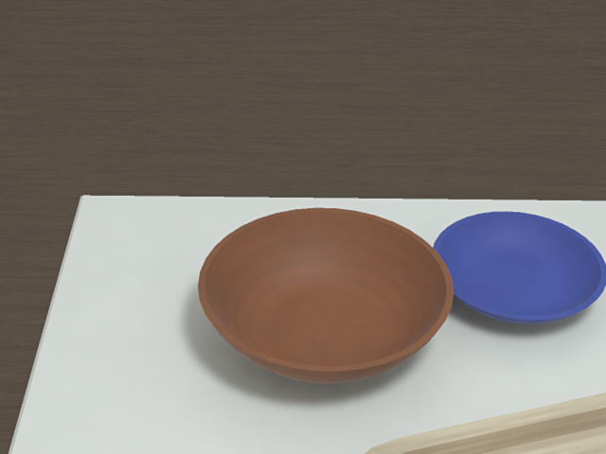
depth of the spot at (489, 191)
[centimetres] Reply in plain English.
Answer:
Roughly 169 centimetres from the viewpoint.
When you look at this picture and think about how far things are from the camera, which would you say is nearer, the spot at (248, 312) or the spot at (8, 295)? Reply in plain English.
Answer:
The nearer one is the spot at (248, 312).
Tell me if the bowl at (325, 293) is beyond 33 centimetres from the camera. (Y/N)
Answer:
Y
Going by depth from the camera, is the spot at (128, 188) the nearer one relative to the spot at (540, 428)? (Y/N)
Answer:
N
